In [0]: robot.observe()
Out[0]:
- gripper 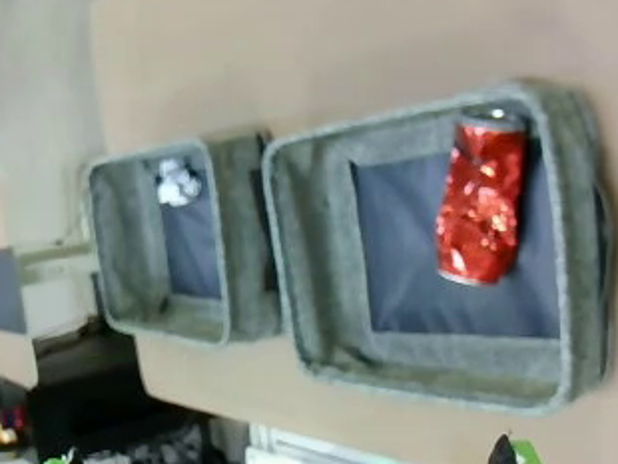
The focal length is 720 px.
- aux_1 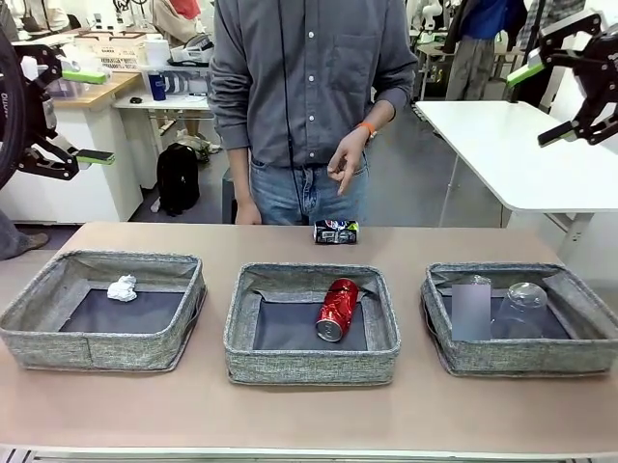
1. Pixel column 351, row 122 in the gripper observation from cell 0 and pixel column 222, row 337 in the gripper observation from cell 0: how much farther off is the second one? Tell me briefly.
Around 6.4 inches, I think.
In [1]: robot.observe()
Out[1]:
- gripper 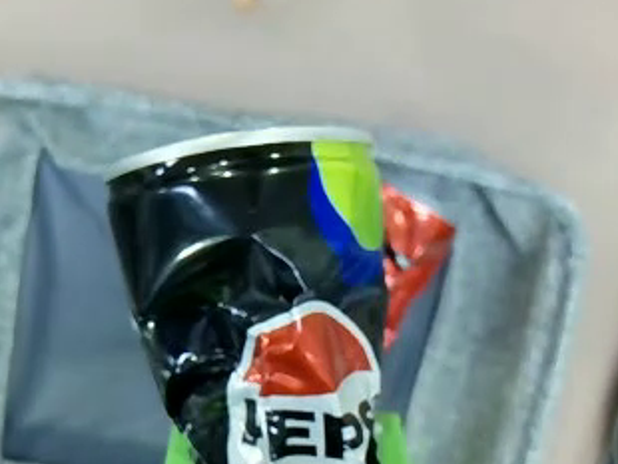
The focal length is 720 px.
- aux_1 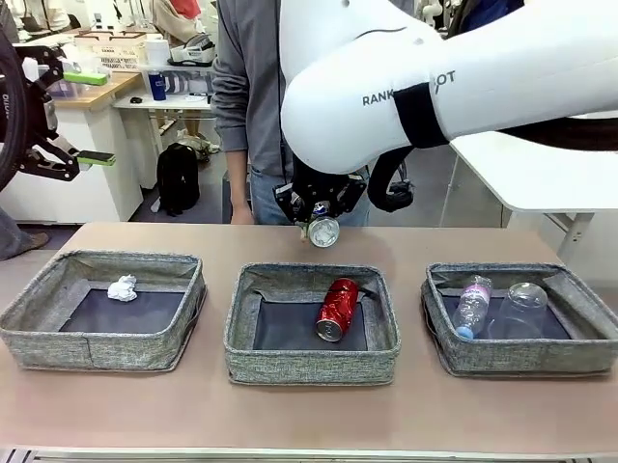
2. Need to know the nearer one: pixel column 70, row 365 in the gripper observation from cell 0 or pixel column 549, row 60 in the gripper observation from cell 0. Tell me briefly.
pixel column 549, row 60 in the gripper observation from cell 0
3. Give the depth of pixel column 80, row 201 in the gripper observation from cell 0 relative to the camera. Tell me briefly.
Maybe 125.7 inches.
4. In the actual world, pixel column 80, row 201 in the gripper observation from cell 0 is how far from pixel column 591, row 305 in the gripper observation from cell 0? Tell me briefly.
The distance is about 117.1 inches.
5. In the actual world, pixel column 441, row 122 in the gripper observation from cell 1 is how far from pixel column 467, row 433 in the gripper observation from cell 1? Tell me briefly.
About 6.1 inches, straight-line.
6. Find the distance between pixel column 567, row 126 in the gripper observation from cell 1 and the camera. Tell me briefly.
Maybe 14.6 inches.
